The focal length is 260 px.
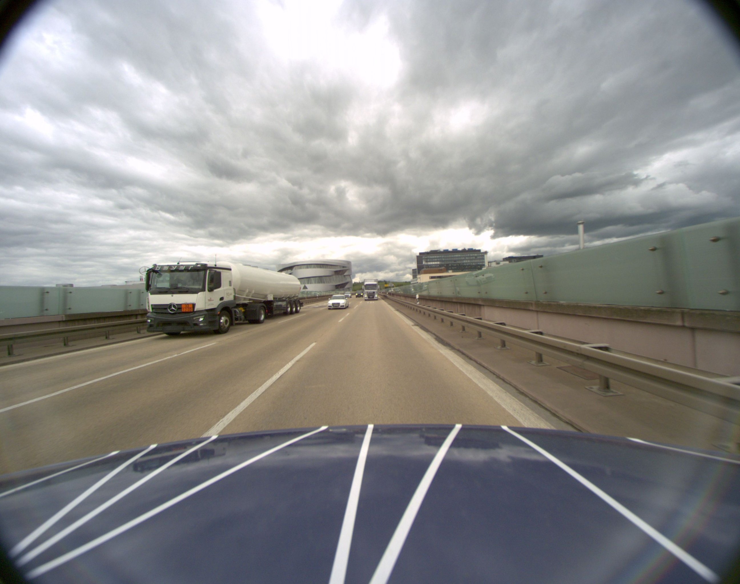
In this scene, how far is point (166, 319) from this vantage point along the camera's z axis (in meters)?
9.76

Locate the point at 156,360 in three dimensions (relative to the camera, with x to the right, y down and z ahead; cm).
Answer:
(-600, 182, 725)

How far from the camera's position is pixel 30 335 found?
335 inches

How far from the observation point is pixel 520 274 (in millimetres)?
6580

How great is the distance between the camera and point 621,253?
13.0 feet

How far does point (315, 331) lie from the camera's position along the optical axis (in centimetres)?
1168

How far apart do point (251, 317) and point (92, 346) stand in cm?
593

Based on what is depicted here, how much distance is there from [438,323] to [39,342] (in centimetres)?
1349

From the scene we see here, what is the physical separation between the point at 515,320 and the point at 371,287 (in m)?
39.2

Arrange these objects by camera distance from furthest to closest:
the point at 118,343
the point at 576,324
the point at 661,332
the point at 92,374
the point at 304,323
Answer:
1. the point at 304,323
2. the point at 118,343
3. the point at 92,374
4. the point at 576,324
5. the point at 661,332

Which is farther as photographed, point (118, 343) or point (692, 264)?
point (118, 343)

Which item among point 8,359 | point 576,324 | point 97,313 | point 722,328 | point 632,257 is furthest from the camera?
point 97,313

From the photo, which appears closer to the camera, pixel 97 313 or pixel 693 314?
pixel 693 314

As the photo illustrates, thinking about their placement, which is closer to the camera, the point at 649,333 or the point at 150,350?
the point at 649,333

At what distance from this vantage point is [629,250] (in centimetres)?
384

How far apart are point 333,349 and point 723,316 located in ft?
23.8

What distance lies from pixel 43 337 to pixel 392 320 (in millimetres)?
13114

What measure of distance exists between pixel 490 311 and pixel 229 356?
8169 mm

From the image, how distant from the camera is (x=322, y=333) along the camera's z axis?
11075mm

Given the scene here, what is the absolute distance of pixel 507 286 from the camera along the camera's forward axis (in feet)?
24.5

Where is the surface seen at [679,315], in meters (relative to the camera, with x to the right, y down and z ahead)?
(4.04, 0.28, 3.41)

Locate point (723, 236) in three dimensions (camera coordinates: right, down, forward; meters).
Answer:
(3.82, -0.64, 2.82)

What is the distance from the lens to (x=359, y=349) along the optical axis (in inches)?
306
